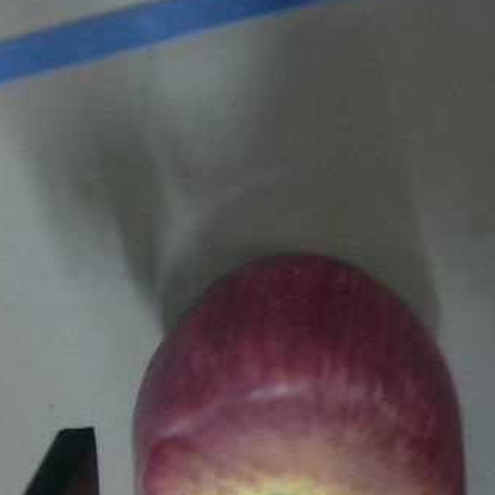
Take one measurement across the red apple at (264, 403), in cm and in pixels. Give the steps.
Actual size ≈ 7.2 cm
Edge pixels: (138, 403), (455, 403)
Size in the image = 455 - 138 = 317 px
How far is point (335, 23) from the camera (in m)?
0.166
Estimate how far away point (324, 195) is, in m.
0.180
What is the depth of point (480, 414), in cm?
19.9
